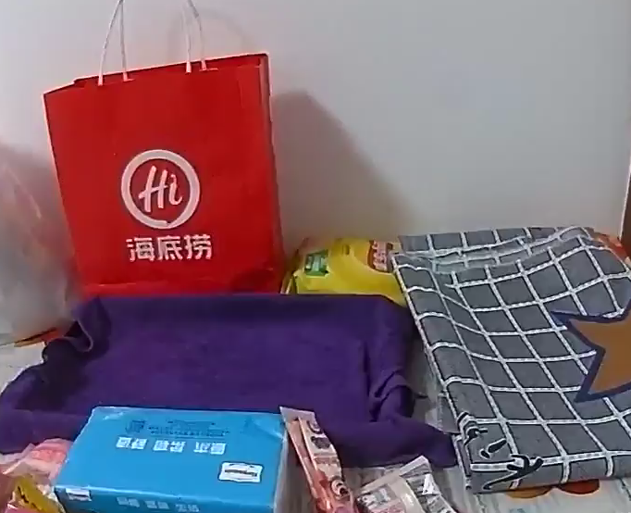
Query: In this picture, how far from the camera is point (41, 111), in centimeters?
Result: Approximately 64.3 centimeters.
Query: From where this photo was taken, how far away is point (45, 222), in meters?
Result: Approximately 0.621 meters.
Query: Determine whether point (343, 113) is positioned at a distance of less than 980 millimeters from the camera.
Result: Yes.
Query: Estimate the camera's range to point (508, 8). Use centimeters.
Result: Approximately 60.3 centimeters.
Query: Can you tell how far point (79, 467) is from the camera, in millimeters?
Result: Approximately 341 millimeters.
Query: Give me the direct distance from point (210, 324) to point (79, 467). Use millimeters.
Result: Approximately 266 millimeters.
